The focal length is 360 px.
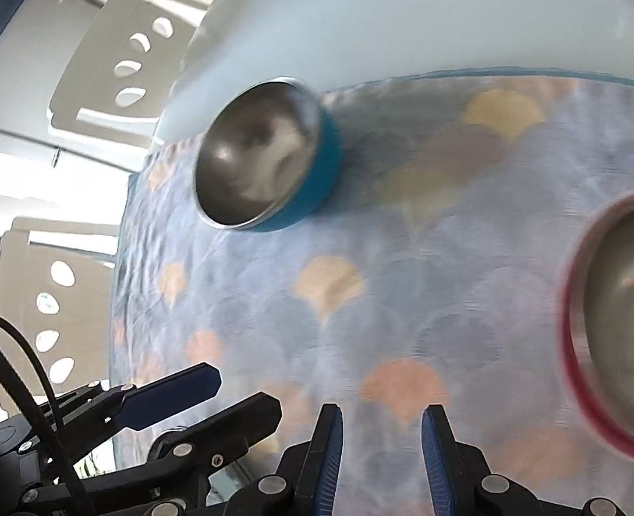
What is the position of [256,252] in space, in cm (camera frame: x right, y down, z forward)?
(-4.8, -0.5, 28.6)

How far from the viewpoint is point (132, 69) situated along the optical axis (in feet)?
1.75

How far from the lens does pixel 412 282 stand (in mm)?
211

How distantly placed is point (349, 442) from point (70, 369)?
570 mm

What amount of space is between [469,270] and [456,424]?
0.296ft

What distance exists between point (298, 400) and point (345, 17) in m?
0.34

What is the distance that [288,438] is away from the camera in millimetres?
242

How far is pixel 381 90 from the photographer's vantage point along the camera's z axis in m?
0.25

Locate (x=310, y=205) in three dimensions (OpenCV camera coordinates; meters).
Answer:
(-0.005, -0.037, 0.255)

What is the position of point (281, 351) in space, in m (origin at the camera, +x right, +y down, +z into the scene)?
(-0.027, 0.067, 0.256)

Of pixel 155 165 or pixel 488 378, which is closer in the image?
pixel 488 378

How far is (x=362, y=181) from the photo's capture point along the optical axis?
0.800 feet

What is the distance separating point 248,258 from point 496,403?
212 mm

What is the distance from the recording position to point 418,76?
0.759 feet

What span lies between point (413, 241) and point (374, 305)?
0.05 m

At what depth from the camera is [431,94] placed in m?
0.22

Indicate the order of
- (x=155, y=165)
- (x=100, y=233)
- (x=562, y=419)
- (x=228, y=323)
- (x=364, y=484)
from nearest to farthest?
(x=562, y=419) → (x=364, y=484) → (x=228, y=323) → (x=155, y=165) → (x=100, y=233)

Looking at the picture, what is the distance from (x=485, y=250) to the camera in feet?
0.62

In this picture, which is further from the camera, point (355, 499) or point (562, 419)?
point (355, 499)

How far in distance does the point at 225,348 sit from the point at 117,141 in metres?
0.46

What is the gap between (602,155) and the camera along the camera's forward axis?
15.7 centimetres

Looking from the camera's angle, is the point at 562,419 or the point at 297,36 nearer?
the point at 562,419

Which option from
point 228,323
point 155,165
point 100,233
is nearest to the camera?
point 228,323
